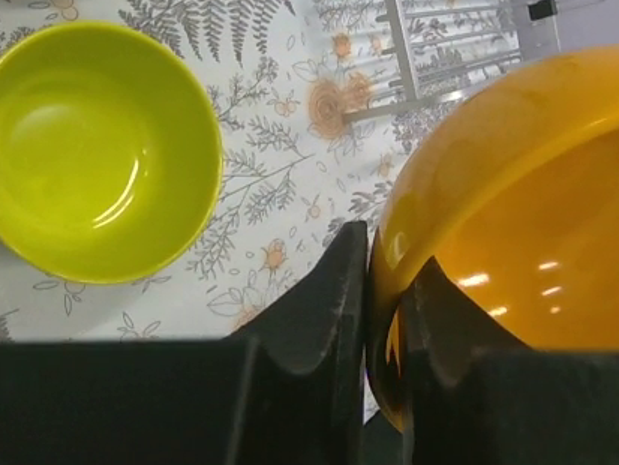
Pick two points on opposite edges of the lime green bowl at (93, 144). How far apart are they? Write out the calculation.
Physical size ≈ 11.0 cm
Opposite edges: (92, 23), (92, 282)
Size in the image = 282 − 23 = 259 px
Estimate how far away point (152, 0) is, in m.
0.330
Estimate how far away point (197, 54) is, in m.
0.351
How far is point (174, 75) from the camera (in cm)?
28.5
